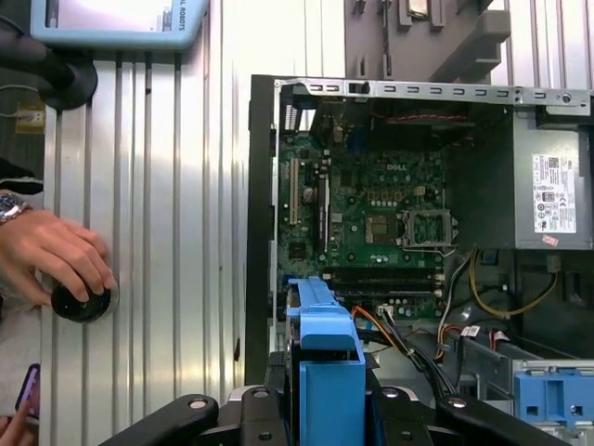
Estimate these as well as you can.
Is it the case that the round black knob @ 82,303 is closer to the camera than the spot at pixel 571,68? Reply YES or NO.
YES
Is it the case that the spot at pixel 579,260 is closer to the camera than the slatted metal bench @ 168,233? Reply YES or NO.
YES
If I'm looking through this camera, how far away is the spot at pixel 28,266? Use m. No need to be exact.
0.44 metres
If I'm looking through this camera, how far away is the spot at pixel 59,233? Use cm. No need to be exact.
44 centimetres
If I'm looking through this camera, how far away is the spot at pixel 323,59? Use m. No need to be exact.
0.52 metres
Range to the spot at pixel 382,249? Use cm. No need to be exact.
49 centimetres
